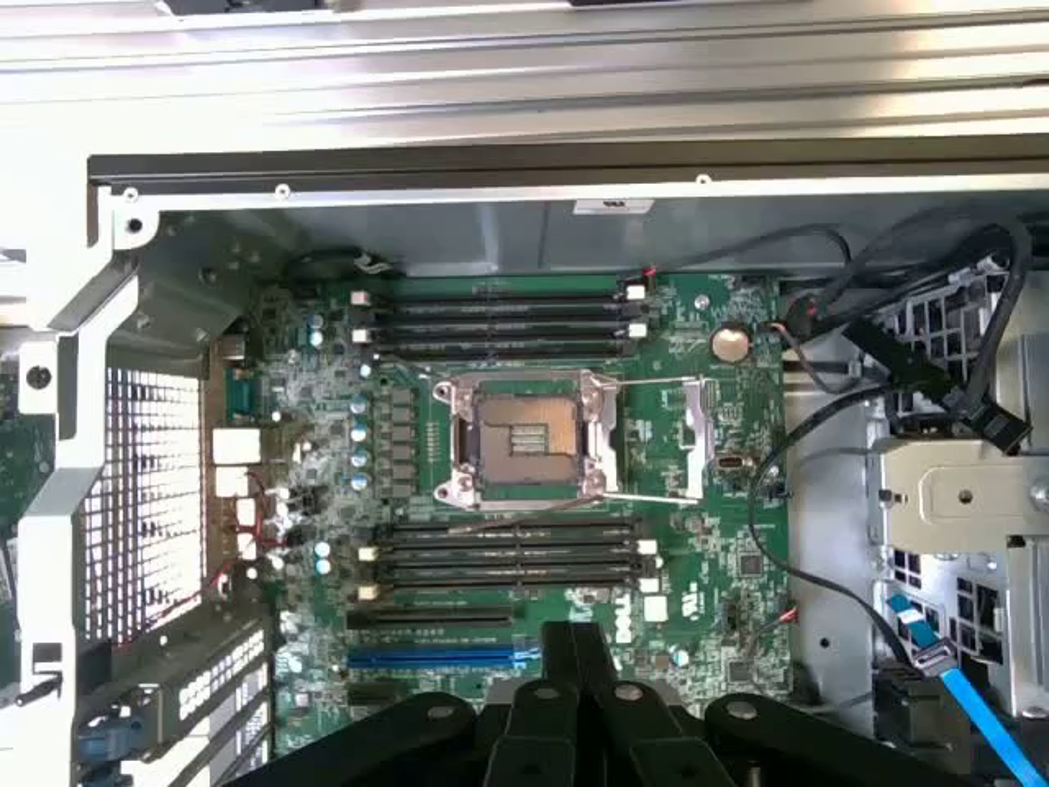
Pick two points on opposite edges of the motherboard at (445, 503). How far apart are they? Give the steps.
Real size ~ 27.6 cm
Opposite edges: (241, 521), (748, 478)
Size in pixels = sqrt((748 - 241)**2 + (521 - 478)**2) = 509 px
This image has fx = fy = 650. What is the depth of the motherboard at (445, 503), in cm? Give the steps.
Depth = focal length * real size / size in pixels = 650 * 27.6 / 509 = 35.2 cm
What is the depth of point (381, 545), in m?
0.346
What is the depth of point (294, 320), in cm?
36.1
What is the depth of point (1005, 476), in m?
0.276
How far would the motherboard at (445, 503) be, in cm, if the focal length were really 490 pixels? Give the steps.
Depth = focal length * real size / size in pixels = 490 * 27.6 / 509 = 26.6 cm
